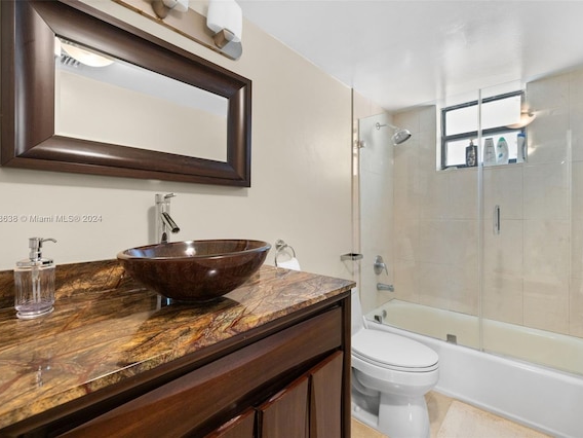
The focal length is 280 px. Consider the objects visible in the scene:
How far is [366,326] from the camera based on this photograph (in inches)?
79.8

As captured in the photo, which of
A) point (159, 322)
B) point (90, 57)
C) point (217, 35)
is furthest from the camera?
point (217, 35)

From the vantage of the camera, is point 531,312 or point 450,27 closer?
point 450,27

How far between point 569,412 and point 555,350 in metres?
0.57

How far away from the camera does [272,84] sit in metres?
1.47

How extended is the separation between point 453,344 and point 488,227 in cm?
100

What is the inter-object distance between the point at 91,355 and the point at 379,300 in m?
2.36

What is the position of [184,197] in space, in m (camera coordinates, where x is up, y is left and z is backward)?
(0.08, 0.42, -1.12)

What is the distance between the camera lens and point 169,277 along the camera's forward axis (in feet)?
2.06

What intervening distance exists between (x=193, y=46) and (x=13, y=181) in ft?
2.57

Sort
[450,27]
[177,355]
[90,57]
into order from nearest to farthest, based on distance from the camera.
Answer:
1. [177,355]
2. [90,57]
3. [450,27]

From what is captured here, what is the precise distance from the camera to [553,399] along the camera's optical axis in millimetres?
1518

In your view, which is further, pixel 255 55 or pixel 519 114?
pixel 519 114

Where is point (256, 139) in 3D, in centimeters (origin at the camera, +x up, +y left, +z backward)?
(39, 17, -137)

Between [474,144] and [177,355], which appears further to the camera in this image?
[474,144]

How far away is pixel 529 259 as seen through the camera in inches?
83.0

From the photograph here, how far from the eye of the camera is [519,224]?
214 centimetres

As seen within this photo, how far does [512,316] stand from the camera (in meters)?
2.16

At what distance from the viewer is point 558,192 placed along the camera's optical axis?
197cm

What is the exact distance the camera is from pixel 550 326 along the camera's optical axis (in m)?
2.02

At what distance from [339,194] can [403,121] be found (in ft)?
4.08

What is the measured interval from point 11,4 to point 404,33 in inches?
62.6

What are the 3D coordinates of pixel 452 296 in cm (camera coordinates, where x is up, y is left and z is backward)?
(-67, -140, -240)
